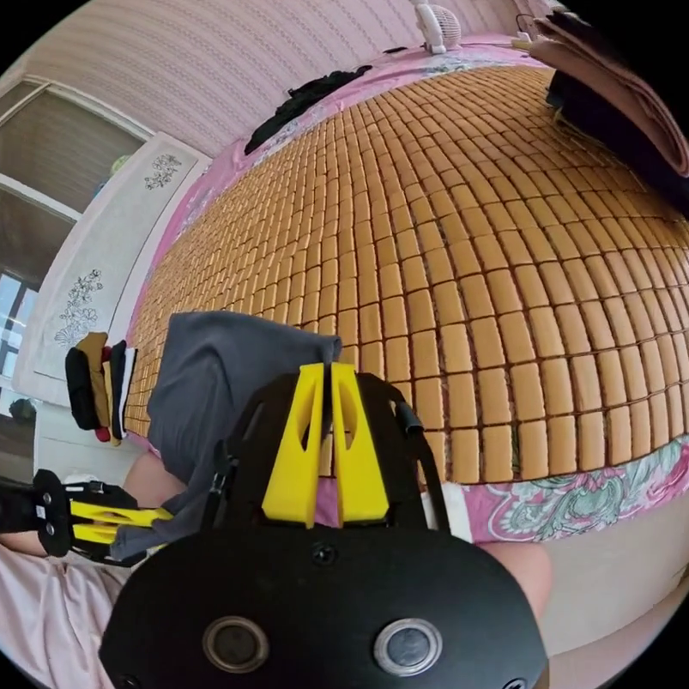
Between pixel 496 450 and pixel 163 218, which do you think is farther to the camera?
pixel 163 218

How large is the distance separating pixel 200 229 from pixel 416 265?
84.1cm

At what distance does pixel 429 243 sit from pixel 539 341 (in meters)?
0.141

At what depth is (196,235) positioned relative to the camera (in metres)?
0.730

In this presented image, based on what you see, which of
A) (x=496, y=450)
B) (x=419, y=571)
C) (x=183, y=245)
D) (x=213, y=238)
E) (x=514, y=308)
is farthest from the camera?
(x=183, y=245)

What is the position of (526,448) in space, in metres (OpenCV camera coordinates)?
(0.131, 0.070, 0.133)

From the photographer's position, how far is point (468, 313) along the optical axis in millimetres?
189

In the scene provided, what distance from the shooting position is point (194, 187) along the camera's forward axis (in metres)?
1.268

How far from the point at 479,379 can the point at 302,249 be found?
0.291m

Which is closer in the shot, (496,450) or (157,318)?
(496,450)

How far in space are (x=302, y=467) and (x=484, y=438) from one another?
147 mm

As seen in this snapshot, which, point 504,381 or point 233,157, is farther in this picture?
point 233,157

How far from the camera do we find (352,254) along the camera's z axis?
28.2 cm

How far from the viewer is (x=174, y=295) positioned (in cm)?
61.7

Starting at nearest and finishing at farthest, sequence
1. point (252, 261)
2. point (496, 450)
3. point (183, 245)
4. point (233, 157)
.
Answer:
point (496, 450) < point (252, 261) < point (183, 245) < point (233, 157)

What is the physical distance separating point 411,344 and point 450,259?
0.092 meters

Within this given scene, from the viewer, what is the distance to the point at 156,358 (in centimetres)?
52.5

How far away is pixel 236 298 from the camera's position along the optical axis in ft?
1.263

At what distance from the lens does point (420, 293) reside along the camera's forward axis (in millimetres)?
218

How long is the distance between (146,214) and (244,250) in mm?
1303

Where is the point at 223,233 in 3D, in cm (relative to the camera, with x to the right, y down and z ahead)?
(-31.1, -29.8, 54.8)

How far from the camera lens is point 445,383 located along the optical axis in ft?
0.594

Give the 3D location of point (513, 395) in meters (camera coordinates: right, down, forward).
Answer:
(0.125, 0.034, 0.151)
